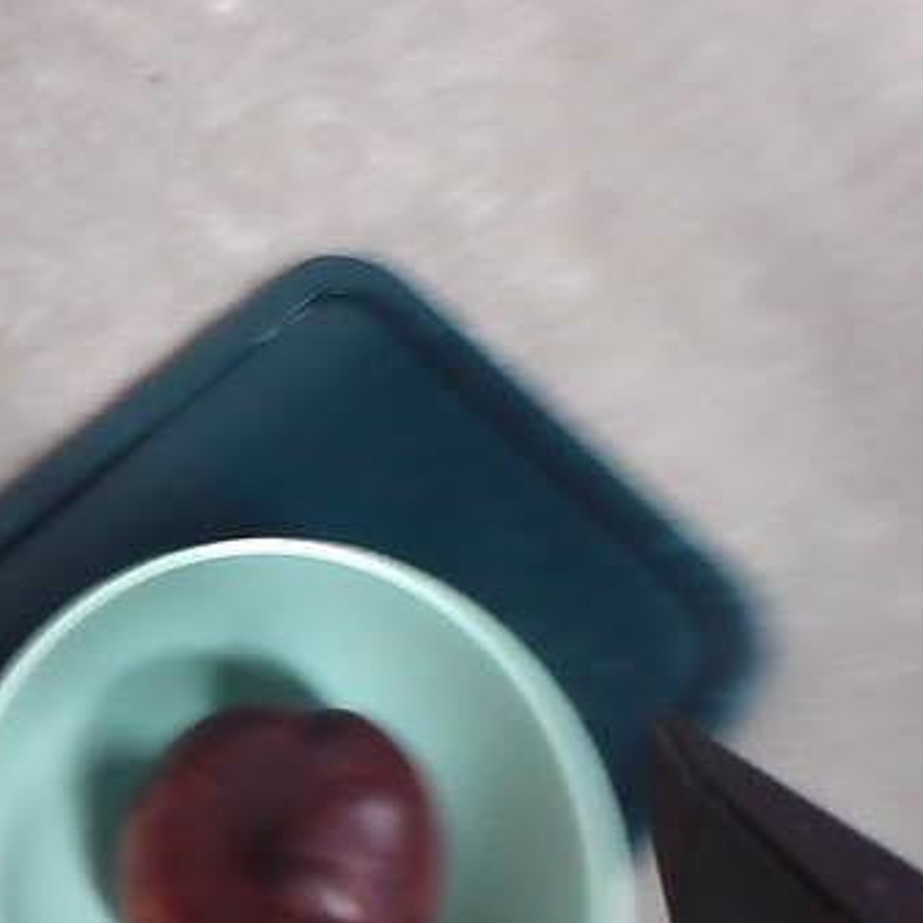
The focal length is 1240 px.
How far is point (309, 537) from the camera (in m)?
0.312
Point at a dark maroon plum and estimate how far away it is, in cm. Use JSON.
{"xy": [284, 863], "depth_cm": 22.7}
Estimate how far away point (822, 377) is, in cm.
37.4
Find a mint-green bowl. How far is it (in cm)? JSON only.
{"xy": [528, 748], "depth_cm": 25.3}
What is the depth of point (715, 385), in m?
0.365
